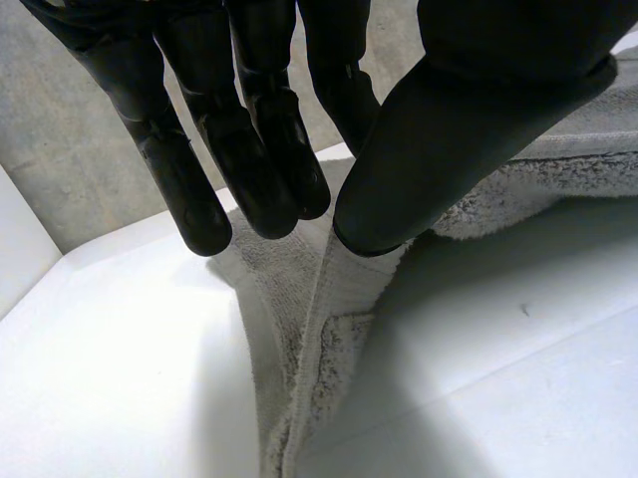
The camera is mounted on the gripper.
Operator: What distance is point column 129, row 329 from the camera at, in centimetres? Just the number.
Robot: 29.6
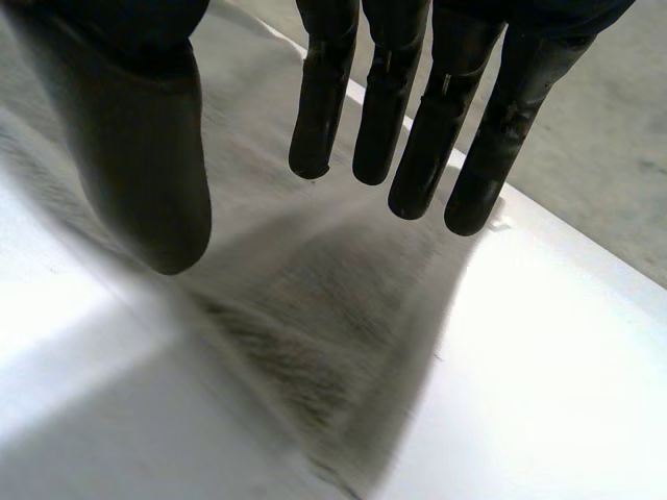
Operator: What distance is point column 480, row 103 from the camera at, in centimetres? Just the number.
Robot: 55.8
